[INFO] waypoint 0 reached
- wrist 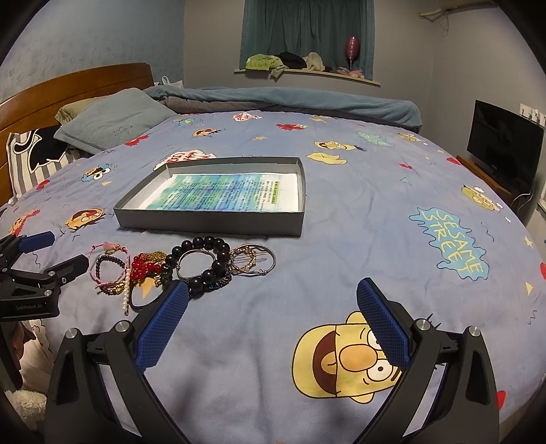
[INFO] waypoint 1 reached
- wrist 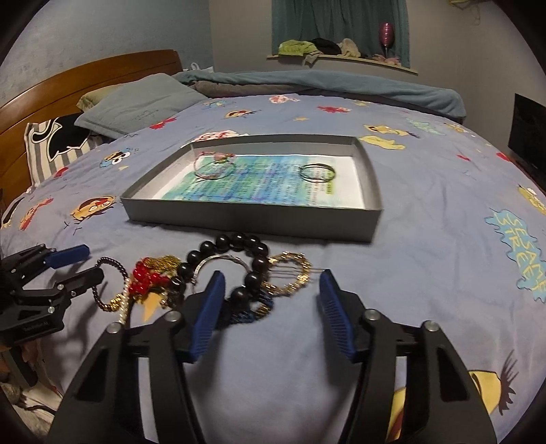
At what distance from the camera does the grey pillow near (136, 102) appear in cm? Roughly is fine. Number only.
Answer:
71
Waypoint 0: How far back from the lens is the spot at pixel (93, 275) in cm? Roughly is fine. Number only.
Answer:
20
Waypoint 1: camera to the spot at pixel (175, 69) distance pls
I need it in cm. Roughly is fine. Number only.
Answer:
129
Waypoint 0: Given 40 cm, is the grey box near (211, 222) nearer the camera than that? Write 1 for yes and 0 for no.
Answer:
1
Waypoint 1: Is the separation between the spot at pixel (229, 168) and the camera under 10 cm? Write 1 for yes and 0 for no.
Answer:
0
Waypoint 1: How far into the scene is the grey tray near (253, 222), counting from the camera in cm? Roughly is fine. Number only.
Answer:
18
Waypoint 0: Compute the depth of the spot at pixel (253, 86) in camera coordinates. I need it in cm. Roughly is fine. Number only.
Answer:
198
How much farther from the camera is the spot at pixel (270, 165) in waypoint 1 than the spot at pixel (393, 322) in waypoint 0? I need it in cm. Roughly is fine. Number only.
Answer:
24
